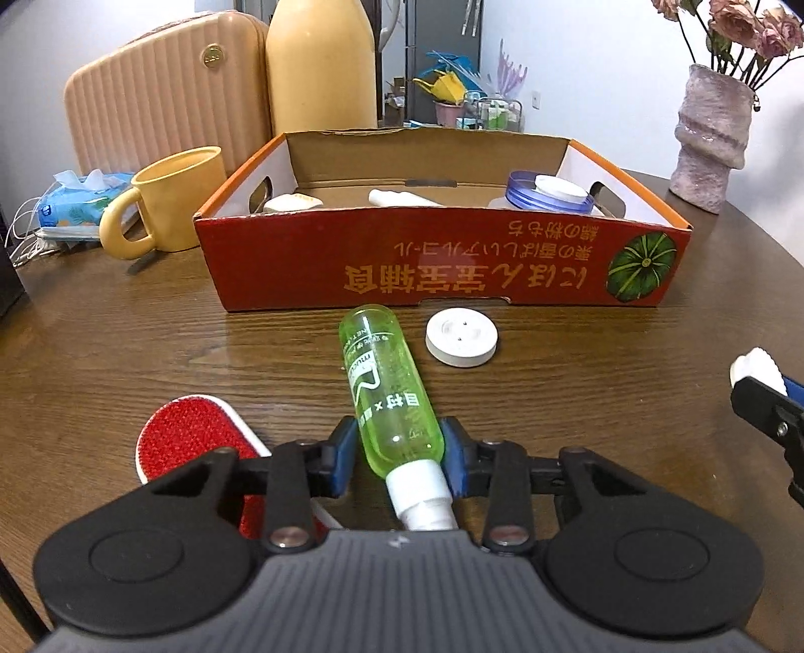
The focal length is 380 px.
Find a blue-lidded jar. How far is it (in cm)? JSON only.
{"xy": [521, 193], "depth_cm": 23.7}
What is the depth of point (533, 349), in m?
0.21
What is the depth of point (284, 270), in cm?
21.4
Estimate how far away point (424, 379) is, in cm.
19.7
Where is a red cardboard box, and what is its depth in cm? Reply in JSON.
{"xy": [451, 270], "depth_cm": 21.9}
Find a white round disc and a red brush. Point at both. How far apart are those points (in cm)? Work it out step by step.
White round disc: at (461, 337), depth ≈ 20.6 cm
Red brush: at (193, 437), depth ≈ 13.3 cm
Difference in the image plane ≈ 12.5 cm
Depth difference = 20.6 − 13.3 = 7.3 cm
Straight-line distance = √(difference in the image plane² + depth difference²) = √(12.5² + 7.3²) = 14.5 cm
